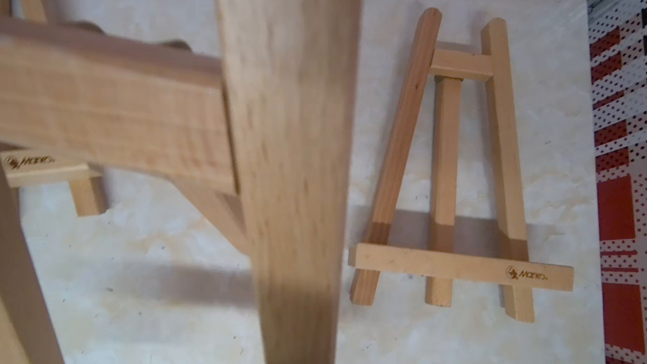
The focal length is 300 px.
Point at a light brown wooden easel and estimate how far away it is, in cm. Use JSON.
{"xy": [454, 67], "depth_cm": 29.5}
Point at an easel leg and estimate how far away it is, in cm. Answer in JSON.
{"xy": [363, 289], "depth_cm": 27.9}
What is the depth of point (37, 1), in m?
0.271
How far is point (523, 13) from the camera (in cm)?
34.2
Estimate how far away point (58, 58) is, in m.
0.053
